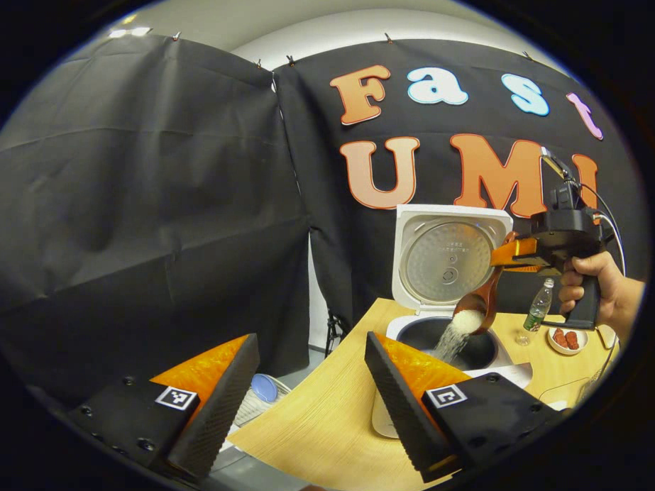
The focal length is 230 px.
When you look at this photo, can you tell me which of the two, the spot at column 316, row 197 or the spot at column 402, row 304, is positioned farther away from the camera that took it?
the spot at column 316, row 197
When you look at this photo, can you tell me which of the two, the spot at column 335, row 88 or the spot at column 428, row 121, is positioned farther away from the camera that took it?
the spot at column 335, row 88
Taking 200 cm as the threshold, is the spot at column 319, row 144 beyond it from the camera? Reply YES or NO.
NO
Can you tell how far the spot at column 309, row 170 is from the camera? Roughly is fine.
about 102 cm
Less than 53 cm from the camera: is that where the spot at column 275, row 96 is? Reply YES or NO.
NO
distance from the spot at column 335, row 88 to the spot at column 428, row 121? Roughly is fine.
about 49 cm
